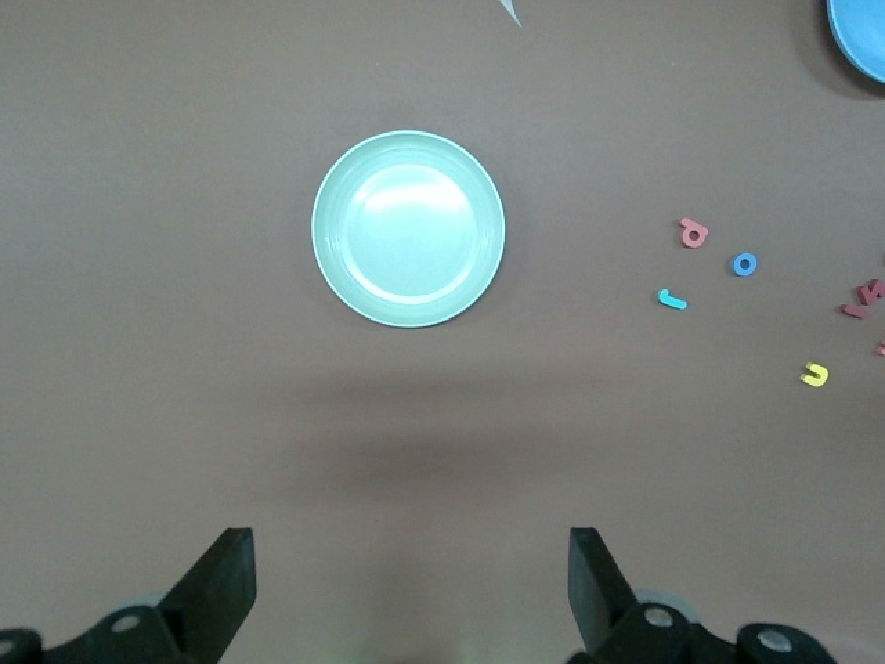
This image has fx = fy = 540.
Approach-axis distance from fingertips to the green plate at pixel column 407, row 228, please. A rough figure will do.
about 41 cm
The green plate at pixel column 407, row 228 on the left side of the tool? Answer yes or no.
yes
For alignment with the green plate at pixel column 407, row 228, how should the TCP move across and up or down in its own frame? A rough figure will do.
left 3 cm / up 14 cm
